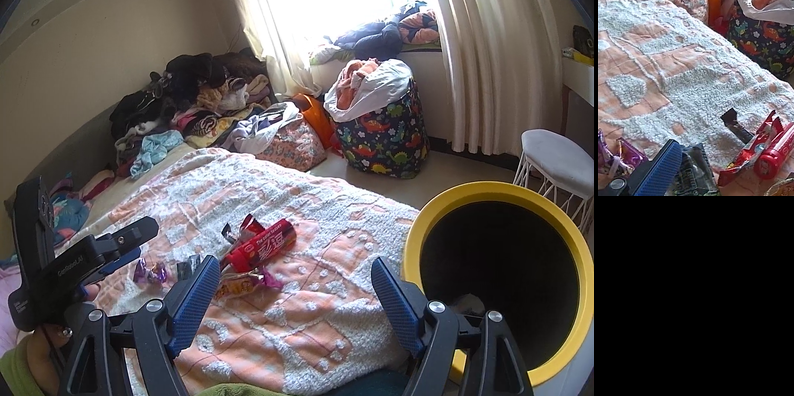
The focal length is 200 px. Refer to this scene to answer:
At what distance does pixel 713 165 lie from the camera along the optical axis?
8.65 inches

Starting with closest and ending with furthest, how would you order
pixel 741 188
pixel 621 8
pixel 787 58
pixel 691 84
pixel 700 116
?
1. pixel 741 188
2. pixel 700 116
3. pixel 691 84
4. pixel 621 8
5. pixel 787 58

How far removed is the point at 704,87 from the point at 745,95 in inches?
2.53

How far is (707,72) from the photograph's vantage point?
0.318 meters

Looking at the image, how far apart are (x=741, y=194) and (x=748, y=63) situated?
0.258m

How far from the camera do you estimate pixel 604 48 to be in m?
0.309

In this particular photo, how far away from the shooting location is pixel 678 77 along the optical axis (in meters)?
0.294

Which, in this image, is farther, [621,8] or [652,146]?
[621,8]

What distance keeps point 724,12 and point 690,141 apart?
1.508m

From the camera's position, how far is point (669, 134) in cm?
23.0

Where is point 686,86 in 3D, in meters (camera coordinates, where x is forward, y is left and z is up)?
(0.296, 0.015, 0.017)

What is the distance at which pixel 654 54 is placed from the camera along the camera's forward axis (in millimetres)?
326

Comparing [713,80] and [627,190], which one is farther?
[713,80]

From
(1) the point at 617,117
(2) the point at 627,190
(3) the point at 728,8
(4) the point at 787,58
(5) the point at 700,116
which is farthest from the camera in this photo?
(3) the point at 728,8

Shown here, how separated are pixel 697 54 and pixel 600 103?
179 millimetres

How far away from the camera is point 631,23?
0.384 meters

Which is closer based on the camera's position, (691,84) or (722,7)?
(691,84)

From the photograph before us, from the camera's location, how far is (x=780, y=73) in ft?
3.828

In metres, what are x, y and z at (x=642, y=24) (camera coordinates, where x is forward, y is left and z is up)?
(0.389, 0.116, 0.143)

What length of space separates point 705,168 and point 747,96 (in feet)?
0.517

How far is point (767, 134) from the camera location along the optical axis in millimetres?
220

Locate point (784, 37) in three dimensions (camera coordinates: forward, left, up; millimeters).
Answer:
(987, -467, 330)

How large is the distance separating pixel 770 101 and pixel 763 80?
5.0 centimetres
